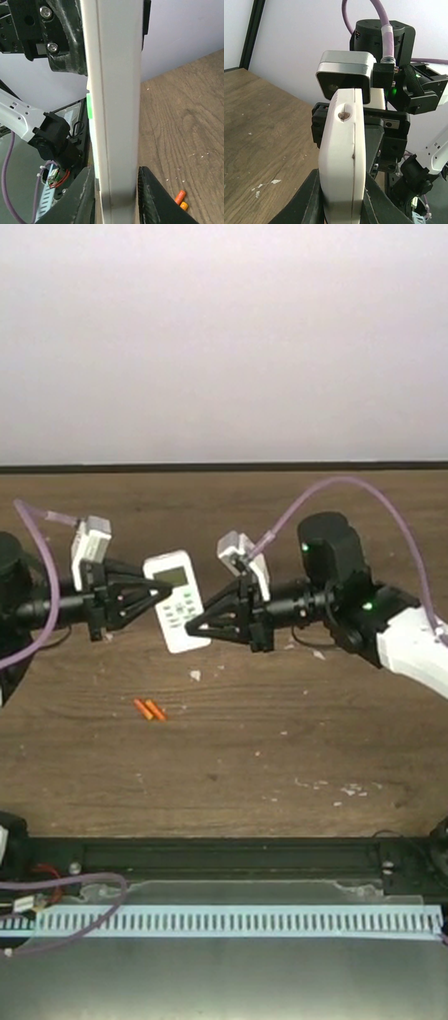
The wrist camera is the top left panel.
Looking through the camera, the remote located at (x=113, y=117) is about 57 mm away.
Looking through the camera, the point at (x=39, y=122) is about 400 mm away.
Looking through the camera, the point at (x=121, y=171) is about 68 mm away.
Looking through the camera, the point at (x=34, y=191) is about 495 mm away.
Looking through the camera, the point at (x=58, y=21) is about 122 mm away.
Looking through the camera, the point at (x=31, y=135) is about 386 mm away.
